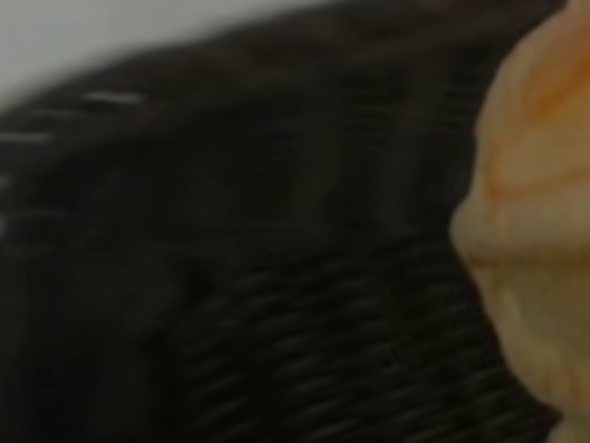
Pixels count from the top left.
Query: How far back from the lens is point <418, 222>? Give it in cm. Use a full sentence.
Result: Along the camera's viewing axis, point <418, 222> is 32.3 cm out.
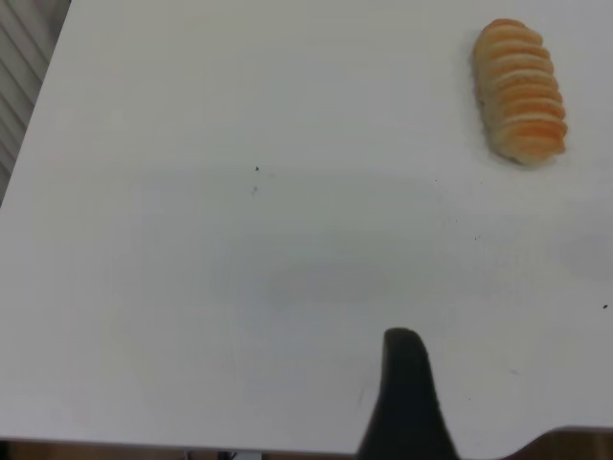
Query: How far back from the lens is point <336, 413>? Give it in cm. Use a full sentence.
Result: Along the camera's viewing axis, point <336, 413> is 41.1 cm out.
